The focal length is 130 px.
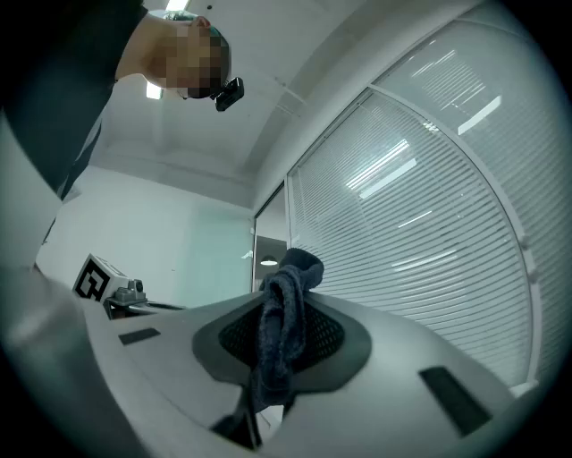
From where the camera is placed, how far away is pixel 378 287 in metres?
0.447

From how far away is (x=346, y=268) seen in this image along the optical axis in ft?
1.971

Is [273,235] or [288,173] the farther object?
[273,235]

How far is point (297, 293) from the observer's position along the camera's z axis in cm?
9.0

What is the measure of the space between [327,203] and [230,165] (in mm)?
2133

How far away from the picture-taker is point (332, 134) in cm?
92.0

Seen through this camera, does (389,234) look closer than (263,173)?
Yes

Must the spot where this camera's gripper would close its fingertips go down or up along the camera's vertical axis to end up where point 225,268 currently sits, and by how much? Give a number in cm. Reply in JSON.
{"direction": "down", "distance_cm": 47.8}

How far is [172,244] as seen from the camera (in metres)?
1.235

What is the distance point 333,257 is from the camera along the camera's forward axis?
0.682 metres

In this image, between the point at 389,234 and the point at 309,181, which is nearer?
the point at 389,234

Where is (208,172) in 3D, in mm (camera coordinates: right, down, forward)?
(-1260, -848, 1910)

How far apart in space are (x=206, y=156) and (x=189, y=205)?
108.1cm

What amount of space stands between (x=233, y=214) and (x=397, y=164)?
1894mm

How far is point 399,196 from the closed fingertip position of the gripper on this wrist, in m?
0.615

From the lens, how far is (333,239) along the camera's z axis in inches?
28.11

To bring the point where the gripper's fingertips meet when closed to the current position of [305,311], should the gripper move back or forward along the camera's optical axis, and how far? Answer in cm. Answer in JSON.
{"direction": "back", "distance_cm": 2.2}

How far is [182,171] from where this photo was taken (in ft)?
5.405

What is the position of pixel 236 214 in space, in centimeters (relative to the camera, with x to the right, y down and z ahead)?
(-74.0, -15.4, 189.8)

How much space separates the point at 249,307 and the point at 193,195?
6.697 ft

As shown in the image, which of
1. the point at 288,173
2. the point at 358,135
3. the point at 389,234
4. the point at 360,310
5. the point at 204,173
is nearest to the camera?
the point at 360,310

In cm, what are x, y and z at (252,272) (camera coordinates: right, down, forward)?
(-44.8, 62.4, 166.9)

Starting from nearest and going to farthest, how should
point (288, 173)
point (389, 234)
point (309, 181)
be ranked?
point (389, 234) → point (309, 181) → point (288, 173)

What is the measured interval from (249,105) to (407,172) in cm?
204.5

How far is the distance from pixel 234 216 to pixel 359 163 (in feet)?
5.530

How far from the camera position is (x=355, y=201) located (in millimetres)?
650

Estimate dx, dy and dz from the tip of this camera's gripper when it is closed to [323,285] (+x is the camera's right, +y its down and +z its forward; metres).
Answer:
(0.206, 0.282, 0.577)
